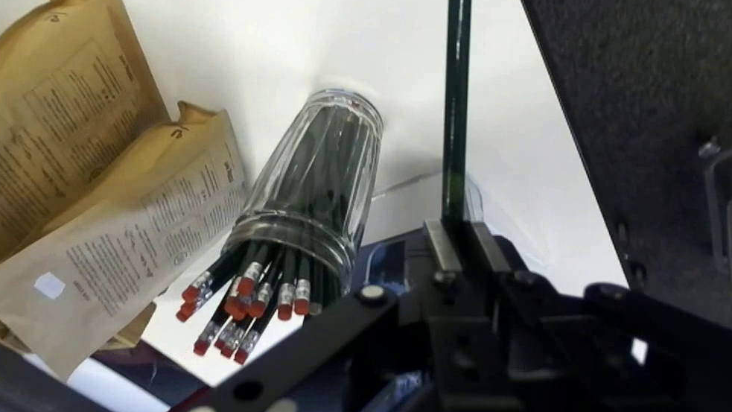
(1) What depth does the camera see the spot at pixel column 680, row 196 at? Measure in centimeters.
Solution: Roughly 131.9 cm.
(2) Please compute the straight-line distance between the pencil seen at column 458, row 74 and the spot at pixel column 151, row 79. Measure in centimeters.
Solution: Roughly 31.2 cm.
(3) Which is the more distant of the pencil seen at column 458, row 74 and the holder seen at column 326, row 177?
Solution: The holder.
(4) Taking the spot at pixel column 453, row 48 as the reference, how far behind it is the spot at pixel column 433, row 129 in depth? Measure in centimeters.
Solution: Roughly 21.1 cm.
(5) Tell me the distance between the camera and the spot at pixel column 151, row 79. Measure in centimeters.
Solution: Roughly 40.0 cm.
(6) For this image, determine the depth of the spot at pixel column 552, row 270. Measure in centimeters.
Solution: Roughly 46.9 cm.
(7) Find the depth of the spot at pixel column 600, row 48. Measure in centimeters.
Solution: Roughly 107.3 cm.
